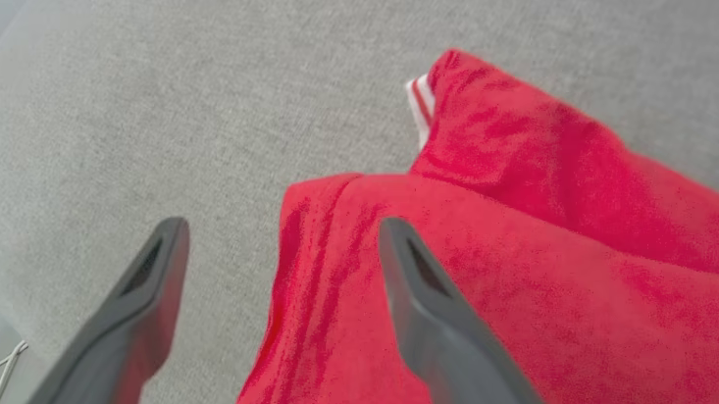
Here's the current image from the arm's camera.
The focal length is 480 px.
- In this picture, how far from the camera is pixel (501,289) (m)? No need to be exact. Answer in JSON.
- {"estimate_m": 0.13}
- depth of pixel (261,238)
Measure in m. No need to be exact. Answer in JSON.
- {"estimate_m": 0.22}
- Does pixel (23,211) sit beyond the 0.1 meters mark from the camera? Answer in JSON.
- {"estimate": true}
